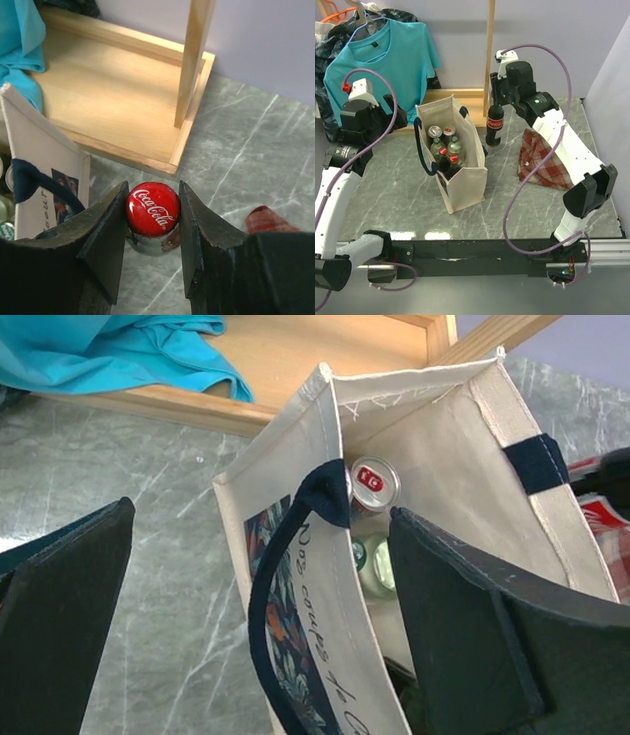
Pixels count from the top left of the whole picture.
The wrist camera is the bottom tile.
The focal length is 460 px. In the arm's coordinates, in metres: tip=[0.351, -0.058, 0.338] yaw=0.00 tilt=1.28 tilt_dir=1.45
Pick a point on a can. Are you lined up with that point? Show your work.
Can: at (374, 484)
Spot straight below the gripper: (151, 593)
Gap right in the image ≈ 0.166 m
Gap up in the image ≈ 0.088 m
Image right, in the arm's axes = (cos(yaw), sin(yaw)) = (cos(0.00), sin(0.00)) = (1.000, 0.000)
Image up, in the arm's axes = (-sin(yaw), cos(yaw)) = (0.000, 1.000)
Move = gap right · image right + gap up · image up = 0.166 · (1.000, 0.000) + 0.088 · (0.000, 1.000) = (0.166, 0.088) m
Target = tip + move = (0.351, -0.058) + (0.166, 0.088) = (0.517, 0.030) m
Distance to move = √(0.166² + 0.088²) = 0.188 m
Lined up (within 0.02 m)? 0.188 ≥ 0.02, so no
